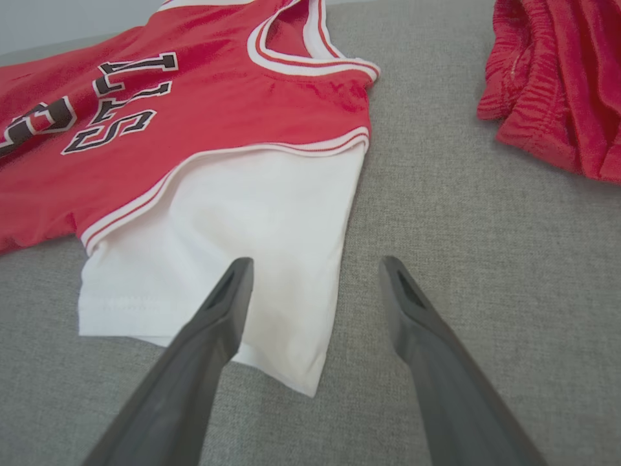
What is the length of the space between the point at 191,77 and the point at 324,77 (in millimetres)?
102

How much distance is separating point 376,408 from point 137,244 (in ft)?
0.430

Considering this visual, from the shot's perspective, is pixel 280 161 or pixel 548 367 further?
pixel 280 161

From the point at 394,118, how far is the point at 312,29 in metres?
0.136

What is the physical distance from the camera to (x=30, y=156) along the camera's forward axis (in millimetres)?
223

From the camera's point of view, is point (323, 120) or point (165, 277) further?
point (323, 120)

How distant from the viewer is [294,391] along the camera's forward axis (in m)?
0.122

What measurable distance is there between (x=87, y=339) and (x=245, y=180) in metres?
0.107

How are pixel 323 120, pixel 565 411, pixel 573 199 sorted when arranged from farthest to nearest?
pixel 323 120, pixel 573 199, pixel 565 411

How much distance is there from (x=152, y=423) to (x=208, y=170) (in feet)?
0.420

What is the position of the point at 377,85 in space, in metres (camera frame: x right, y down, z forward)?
(0.043, -0.095, 0.201)

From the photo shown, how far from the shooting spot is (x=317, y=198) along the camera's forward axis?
0.152m

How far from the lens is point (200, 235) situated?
0.490ft

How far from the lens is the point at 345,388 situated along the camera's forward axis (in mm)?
120

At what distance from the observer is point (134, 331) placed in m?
0.142

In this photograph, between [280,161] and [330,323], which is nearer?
[330,323]

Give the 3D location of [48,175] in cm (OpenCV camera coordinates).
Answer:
(-17.1, -3.8, 20.9)

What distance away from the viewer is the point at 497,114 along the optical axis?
0.506 feet

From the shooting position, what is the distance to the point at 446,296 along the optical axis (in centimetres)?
12.8

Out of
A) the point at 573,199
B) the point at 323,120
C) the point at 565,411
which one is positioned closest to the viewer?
the point at 565,411

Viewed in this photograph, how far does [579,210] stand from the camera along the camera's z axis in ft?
0.441

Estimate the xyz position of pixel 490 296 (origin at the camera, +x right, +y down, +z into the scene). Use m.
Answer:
(0.073, 0.026, 0.125)

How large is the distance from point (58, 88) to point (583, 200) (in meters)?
0.391
